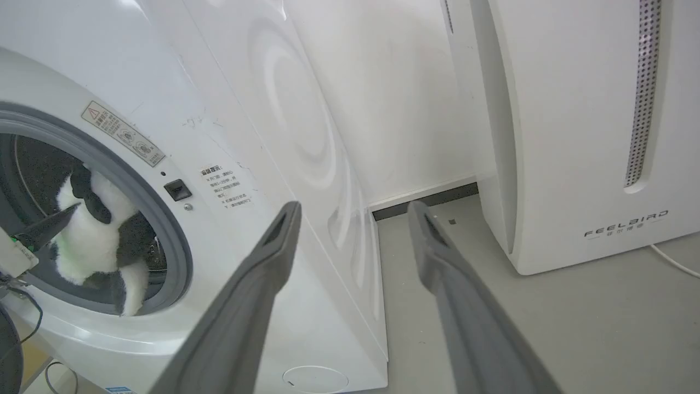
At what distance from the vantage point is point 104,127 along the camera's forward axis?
25.9 centimetres

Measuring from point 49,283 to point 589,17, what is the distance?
0.845 meters

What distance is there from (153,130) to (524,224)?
0.553 m

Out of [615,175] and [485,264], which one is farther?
[485,264]

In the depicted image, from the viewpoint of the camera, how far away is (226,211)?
28.0 centimetres

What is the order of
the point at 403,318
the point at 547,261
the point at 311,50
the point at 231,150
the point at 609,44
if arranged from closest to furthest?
the point at 231,150
the point at 609,44
the point at 547,261
the point at 403,318
the point at 311,50

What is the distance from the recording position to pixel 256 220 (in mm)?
283

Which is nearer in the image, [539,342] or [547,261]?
[539,342]

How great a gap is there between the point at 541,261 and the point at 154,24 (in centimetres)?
68.1

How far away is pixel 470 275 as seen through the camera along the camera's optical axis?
0.260ft

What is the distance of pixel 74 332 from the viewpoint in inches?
17.80

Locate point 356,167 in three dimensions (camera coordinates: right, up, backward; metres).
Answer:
(0.020, 0.092, -0.829)

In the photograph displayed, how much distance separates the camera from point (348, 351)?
0.415 meters

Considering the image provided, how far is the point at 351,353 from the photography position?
419mm

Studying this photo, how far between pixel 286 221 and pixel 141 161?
0.270 meters

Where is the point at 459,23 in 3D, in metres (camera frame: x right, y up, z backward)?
(0.166, 0.265, -0.401)

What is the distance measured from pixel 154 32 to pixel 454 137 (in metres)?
0.713

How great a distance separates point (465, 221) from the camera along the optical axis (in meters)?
0.777

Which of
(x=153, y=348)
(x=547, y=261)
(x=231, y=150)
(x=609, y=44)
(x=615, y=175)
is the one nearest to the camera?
(x=231, y=150)

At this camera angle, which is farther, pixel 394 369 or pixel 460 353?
pixel 394 369

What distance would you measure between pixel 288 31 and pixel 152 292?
54.2cm

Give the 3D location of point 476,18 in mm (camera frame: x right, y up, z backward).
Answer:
(166, 234, -344)

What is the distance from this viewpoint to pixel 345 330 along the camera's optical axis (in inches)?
15.12
